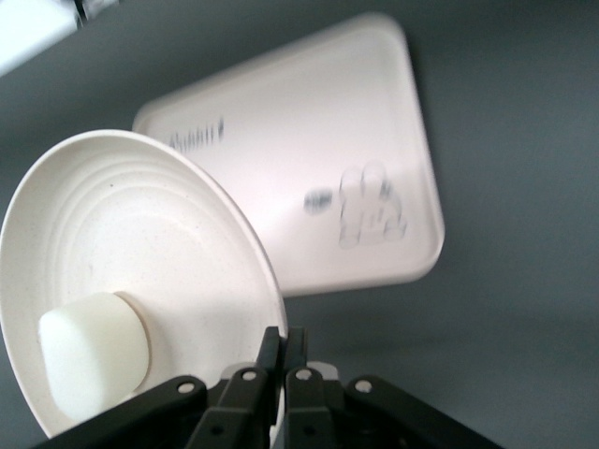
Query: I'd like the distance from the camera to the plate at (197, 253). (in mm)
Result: 175
